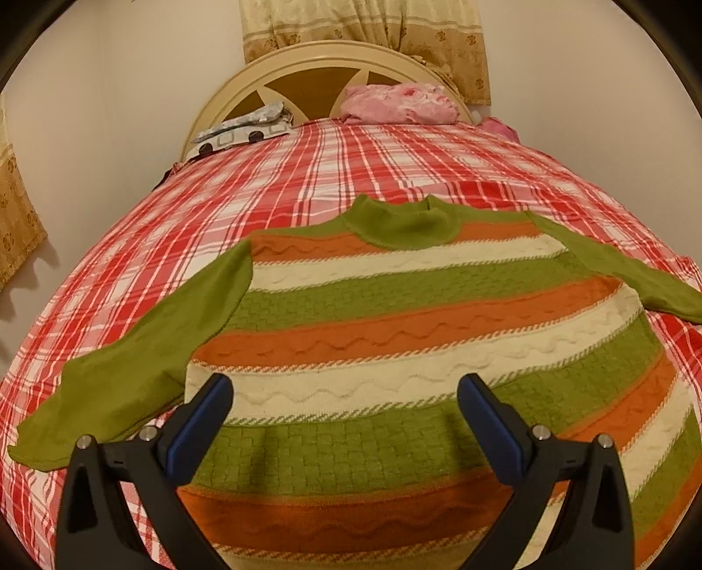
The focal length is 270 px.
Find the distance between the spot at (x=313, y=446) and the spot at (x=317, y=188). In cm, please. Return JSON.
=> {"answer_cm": 41.2}
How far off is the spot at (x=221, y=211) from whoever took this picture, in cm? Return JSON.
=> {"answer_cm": 42.3}
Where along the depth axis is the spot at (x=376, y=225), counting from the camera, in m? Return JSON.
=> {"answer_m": 0.284}
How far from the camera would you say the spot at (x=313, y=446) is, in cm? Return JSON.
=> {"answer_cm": 13.3}
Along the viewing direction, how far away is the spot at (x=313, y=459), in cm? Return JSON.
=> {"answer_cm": 12.7}
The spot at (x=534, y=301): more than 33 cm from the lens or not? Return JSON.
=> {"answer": false}
